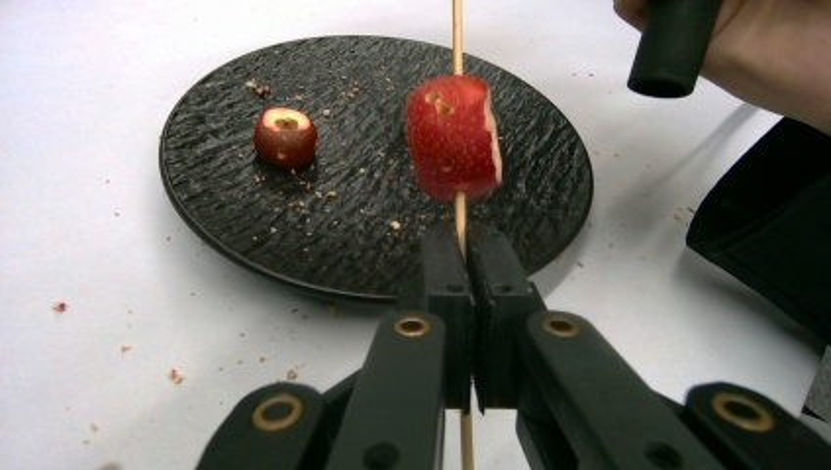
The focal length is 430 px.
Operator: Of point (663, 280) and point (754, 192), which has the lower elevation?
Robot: point (663, 280)
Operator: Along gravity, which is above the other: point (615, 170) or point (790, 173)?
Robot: point (790, 173)
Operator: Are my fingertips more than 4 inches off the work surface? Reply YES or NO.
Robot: NO.
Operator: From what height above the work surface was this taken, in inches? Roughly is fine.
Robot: 6
